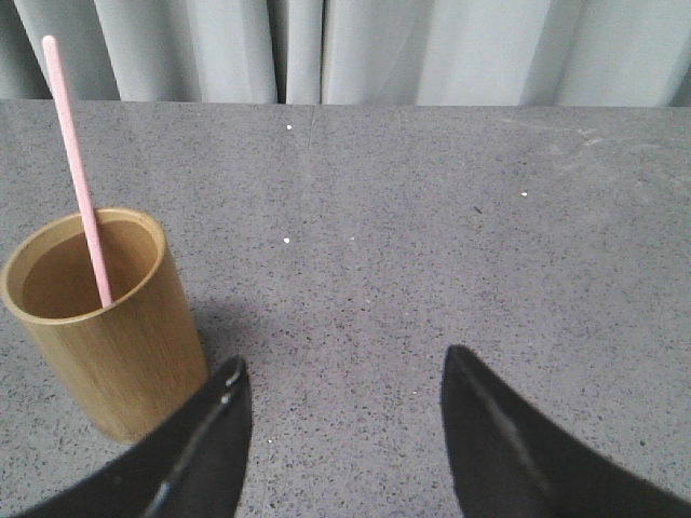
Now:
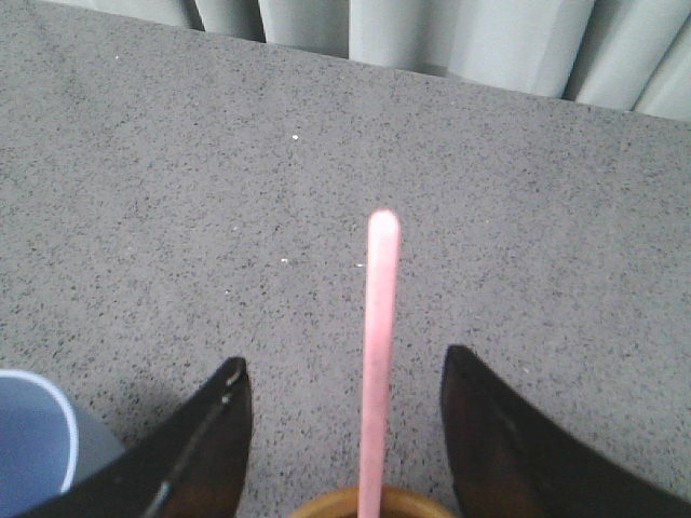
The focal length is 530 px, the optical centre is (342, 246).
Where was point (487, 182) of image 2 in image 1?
[224, 153]
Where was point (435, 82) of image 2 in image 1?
[186, 105]
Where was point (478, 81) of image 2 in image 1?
[219, 103]
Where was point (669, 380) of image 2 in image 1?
[340, 230]
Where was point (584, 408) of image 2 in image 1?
[288, 253]
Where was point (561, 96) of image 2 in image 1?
[276, 104]
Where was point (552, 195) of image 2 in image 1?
[268, 153]
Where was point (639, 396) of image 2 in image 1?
[322, 241]
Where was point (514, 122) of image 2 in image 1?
[242, 119]
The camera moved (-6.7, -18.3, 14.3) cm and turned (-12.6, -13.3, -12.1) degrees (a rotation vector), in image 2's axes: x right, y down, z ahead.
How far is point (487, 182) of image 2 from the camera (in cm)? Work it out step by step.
Match in image 1: (224, 153)
Lens distortion: small
Without the rotation = (224, 153) rotated by (12.6, 13.3, 12.1) degrees = (381, 18)
Shift in y = 18 - 182 = -164 px
Pixels from centre = 18 - 246 = -228 px
Depth = (focal length * move down - pixels from centre * move ahead) / shift = (530 * (-18.3) - (-228) * 14.3) / (-164) = (-9699 - (-3260.4)) / (-164) = -6438.6 / (-164) = 39.3 cm
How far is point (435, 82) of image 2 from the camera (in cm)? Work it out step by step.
Match in image 1: (186, 105)
Lens distortion: small
Without the rotation = (186, 105) rotated by (12.6, 13.3, 12.1) degrees = (352, -41)
Shift in y = -41 - 82 = -123 px
Pixels from centre = -41 - 246 = -287 px
Depth = (focal length * move down - pixels from centre * move ahead) / shift = (530 * (-18.3) - (-287) * 14.3) / (-123) = (-9699 - (-4104.1)) / (-123) = -5594.9 / (-123) = 45.5 cm
